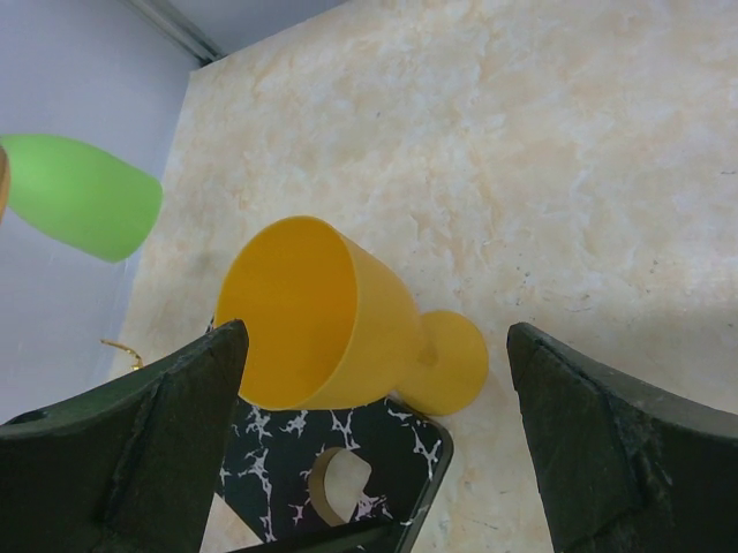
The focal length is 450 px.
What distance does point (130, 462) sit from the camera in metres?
0.081

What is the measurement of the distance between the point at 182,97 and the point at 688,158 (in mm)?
650

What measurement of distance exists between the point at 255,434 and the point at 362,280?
9.68 inches

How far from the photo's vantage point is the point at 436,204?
364mm

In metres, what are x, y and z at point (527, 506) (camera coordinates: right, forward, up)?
(0.091, 0.267, -0.137)

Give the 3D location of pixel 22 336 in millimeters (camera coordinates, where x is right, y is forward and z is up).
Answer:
(-388, 490, -66)

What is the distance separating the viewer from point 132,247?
35.5cm

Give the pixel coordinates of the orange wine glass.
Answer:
[334,317]

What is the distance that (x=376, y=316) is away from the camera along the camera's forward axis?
0.181 metres

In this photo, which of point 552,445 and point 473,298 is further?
point 473,298

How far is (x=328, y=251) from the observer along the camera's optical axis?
220mm

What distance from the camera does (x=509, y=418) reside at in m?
0.287

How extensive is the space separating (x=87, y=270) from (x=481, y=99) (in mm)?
495

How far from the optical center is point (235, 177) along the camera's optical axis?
519 millimetres

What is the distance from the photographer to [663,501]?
0.225 feet

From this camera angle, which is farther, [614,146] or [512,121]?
[512,121]

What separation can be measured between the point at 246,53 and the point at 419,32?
271 millimetres
